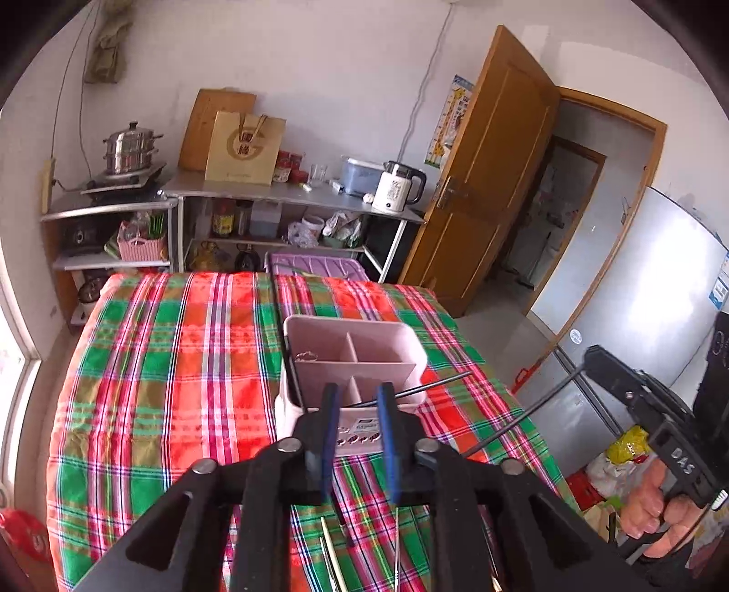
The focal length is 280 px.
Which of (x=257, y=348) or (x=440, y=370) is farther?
(x=440, y=370)

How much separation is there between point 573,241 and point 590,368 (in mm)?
2918

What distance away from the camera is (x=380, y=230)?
1.542 metres

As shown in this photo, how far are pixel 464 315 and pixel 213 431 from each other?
2.214 m

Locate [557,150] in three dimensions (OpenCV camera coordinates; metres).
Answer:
(2.342, -2.018, 2.262)

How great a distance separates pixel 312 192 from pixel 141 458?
48.44 inches

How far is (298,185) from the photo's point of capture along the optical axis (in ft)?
4.044

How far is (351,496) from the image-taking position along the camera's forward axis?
27.8 cm

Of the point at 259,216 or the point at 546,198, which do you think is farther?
the point at 546,198

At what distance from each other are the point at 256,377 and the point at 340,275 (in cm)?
111.3

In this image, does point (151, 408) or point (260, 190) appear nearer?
point (151, 408)

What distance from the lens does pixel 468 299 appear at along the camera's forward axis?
2.058 m

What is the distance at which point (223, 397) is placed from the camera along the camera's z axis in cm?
32.6

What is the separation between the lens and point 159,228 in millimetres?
883

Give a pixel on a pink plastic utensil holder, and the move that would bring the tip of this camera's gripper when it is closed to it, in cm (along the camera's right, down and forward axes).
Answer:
(351, 351), offset (-1.0, 0.1, 17.3)

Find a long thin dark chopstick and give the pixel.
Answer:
[524,415]

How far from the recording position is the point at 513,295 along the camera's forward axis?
3.077 m

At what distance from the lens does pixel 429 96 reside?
125.5 centimetres

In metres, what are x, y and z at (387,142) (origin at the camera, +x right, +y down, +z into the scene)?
(0.154, -1.035, 1.402)
